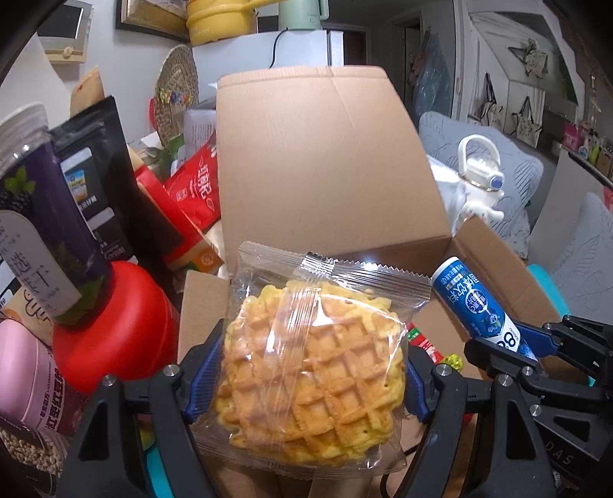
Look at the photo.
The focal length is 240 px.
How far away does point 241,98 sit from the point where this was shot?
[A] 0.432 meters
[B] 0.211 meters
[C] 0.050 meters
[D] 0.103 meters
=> [B] 0.211 meters
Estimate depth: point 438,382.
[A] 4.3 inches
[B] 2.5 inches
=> [B] 2.5 inches
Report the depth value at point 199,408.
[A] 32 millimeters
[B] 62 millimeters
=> [B] 62 millimeters
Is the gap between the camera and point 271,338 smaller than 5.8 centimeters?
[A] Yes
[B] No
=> [B] No
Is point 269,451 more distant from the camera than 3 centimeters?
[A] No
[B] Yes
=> [B] Yes
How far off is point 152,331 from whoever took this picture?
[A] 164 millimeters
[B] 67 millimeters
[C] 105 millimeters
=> [C] 105 millimeters
